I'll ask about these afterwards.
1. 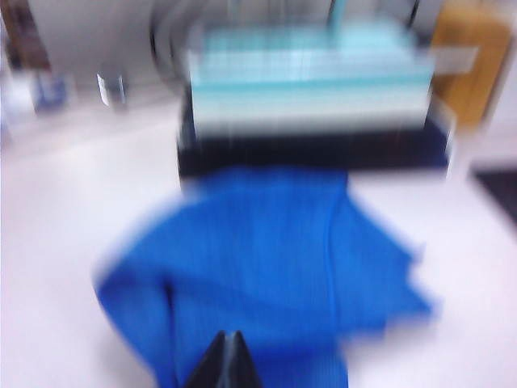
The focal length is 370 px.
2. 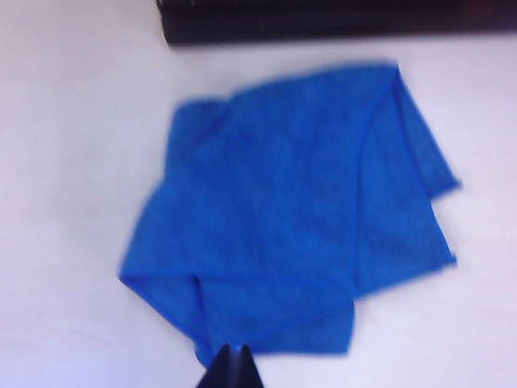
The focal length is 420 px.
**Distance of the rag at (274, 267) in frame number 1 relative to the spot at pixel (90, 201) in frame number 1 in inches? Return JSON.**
{"answer_in": 9.4}

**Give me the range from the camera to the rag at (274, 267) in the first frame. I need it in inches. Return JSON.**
{"answer_in": 11.5}

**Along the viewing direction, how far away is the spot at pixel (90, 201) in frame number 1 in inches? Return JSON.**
{"answer_in": 16.1}

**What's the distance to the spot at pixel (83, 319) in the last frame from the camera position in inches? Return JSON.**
{"answer_in": 12.6}

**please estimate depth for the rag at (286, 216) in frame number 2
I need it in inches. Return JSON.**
{"answer_in": 11.6}

